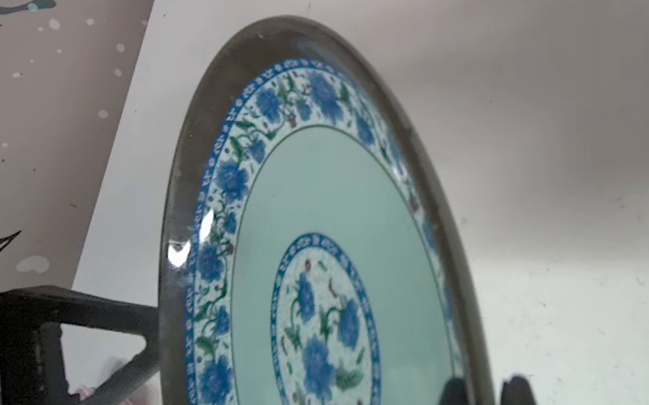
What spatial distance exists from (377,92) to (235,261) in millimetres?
96

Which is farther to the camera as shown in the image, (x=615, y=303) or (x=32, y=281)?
(x=32, y=281)

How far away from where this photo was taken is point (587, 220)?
9.71 inches

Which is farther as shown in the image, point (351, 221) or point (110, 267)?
point (110, 267)

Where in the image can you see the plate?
(319, 313)

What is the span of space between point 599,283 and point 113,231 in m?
0.492

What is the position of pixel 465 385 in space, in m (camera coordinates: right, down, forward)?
(0.023, 0.027, 0.092)

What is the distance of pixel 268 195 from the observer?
0.174 meters

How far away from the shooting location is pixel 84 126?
726 millimetres

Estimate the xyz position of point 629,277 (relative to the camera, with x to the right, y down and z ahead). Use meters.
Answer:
(0.135, 0.034, 0.227)

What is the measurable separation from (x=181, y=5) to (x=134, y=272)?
0.262 metres

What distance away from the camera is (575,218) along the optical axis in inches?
9.90

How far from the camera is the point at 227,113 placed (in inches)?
6.76

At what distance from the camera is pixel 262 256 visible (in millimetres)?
181

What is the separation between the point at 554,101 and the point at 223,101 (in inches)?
7.07

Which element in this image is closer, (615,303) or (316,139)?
(316,139)

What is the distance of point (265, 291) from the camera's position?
18.2 cm

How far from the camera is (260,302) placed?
184 millimetres
